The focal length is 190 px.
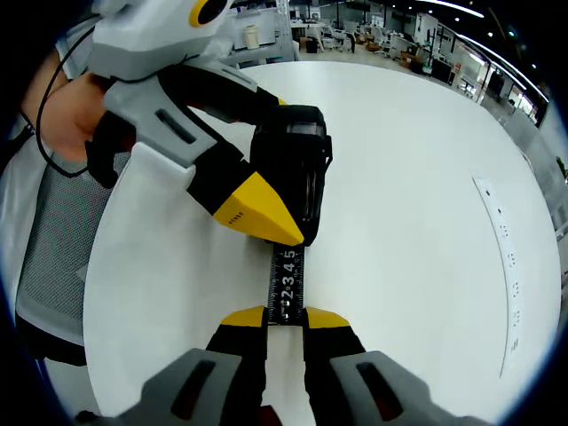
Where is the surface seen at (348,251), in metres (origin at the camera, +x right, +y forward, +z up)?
(0.049, 0.145, -0.026)

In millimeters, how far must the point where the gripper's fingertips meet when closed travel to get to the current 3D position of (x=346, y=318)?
42

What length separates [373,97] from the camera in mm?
265

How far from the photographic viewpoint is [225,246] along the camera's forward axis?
0.510ft

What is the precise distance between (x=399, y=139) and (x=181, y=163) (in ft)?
0.836

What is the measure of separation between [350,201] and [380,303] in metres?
0.094

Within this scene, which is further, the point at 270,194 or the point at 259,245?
the point at 259,245

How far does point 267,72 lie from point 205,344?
51.8cm

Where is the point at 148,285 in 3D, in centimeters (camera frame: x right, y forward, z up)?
(-13.9, 14.1, -6.6)

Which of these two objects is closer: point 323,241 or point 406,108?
point 323,241

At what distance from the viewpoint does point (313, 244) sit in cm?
15.0

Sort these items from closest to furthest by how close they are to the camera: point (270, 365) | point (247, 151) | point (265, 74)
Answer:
point (270, 365) → point (247, 151) → point (265, 74)

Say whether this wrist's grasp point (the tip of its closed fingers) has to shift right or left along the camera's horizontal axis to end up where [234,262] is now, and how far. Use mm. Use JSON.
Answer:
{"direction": "left", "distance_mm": 48}

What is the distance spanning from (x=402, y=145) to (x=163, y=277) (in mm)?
315

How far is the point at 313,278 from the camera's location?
0.138 m

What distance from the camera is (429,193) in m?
0.164

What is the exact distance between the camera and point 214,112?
0.130 meters

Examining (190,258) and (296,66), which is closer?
(190,258)

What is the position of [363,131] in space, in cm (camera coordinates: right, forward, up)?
(10.0, 21.4, 11.5)

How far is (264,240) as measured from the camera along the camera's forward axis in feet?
0.467

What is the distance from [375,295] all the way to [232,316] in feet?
0.348

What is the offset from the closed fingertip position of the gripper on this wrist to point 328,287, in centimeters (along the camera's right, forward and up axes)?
(2.7, 0.8, 1.0)

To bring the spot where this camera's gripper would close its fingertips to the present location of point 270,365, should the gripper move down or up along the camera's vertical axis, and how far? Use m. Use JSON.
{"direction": "down", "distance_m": 0.046}

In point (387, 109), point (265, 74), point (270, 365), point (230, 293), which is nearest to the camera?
point (270, 365)

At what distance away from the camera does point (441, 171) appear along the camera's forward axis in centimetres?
17.8

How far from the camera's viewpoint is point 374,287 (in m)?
0.129

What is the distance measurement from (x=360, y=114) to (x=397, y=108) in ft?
0.304
